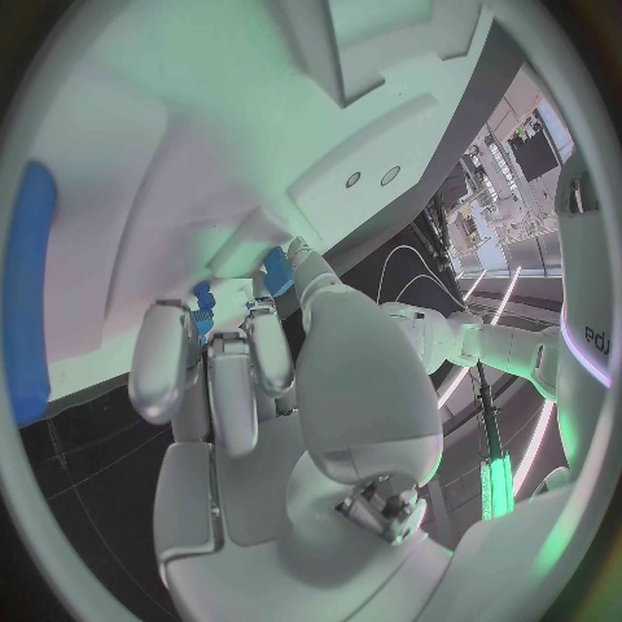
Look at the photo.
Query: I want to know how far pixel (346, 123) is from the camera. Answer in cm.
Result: 6.8 cm.
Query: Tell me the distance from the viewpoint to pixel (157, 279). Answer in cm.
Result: 7.8 cm.
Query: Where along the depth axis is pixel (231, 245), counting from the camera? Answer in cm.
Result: 10.1 cm.
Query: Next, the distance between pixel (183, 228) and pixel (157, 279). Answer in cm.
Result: 3.4 cm.
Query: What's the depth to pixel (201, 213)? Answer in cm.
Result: 6.8 cm.
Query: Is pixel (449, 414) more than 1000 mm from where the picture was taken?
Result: Yep.
